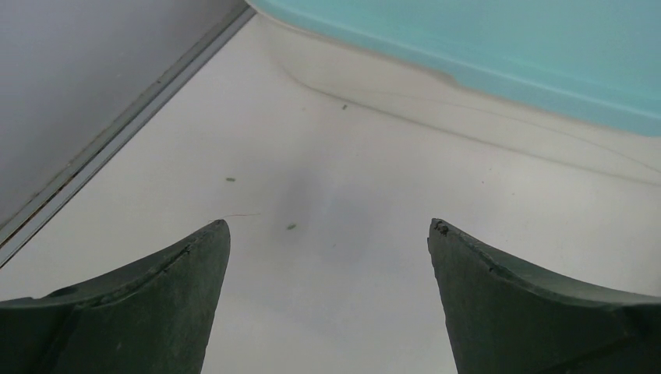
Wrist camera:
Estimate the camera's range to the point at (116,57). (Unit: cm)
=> 27.1 centimetres.
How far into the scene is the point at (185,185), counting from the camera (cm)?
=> 24.8 centimetres.
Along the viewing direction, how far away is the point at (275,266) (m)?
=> 0.227 metres.
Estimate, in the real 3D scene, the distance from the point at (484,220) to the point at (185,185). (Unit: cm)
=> 22.5 centimetres.
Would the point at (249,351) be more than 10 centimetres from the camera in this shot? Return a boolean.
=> True
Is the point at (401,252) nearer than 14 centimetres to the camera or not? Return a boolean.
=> False
